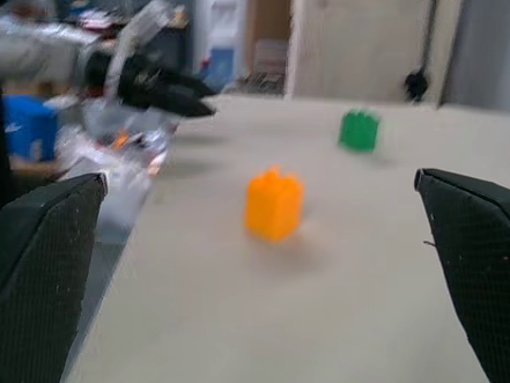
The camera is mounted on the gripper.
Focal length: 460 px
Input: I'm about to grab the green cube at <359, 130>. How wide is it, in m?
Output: 0.043 m
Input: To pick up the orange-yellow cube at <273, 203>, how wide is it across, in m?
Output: 0.043 m
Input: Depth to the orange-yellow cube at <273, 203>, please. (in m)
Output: 0.325 m
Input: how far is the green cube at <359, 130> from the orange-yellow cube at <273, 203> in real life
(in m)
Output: 0.251 m
